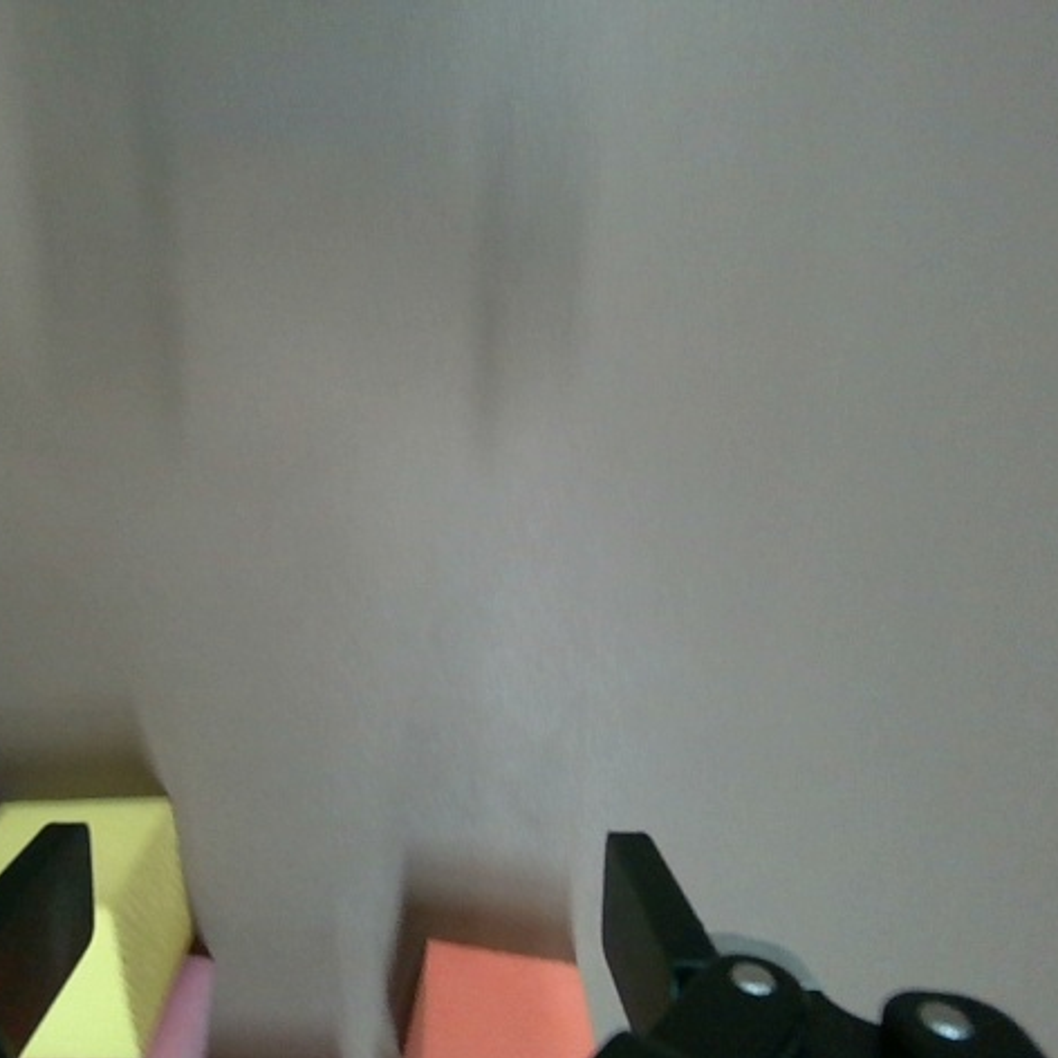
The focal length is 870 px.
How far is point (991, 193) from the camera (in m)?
0.250
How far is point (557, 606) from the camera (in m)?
0.290
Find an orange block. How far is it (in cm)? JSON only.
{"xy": [498, 1014], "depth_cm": 30.0}
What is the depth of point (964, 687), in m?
0.292
